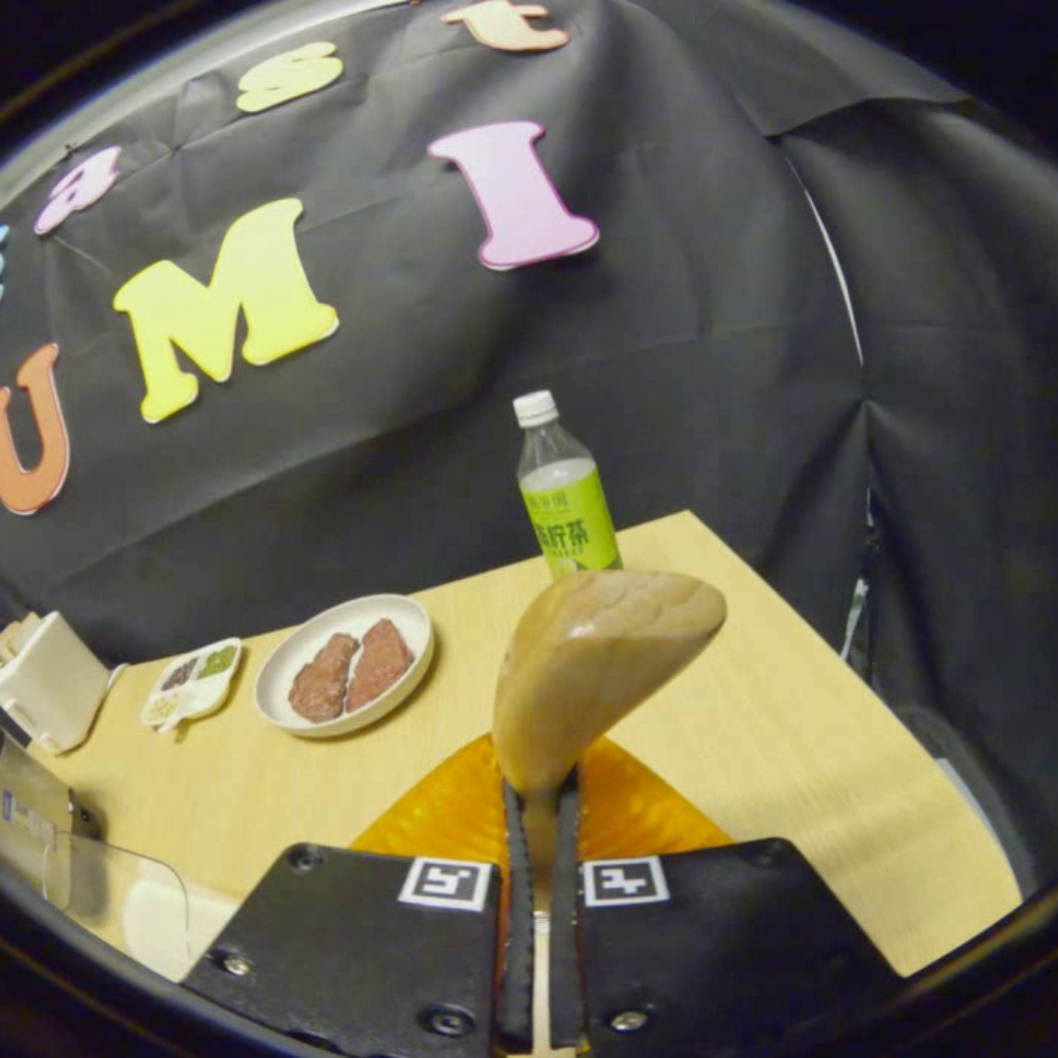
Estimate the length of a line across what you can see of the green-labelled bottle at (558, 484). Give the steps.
Actual size ≈ 5.8 cm
Opposite edges: (522, 494), (599, 473)
Size in the image = sqrt((599 - 522)^2 + (494 - 473)^2) = 80 px
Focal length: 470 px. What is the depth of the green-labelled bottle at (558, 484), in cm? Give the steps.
Depth = focal length * actual size / size in the image = 470 * 5.8 / 80 = 34.1 cm
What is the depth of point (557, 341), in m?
0.581
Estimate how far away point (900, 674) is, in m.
0.715
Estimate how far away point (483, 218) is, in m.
0.501
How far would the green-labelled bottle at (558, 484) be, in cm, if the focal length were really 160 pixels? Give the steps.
Depth = focal length * actual size / size in the image = 160 * 5.8 / 80 = 11.6 cm
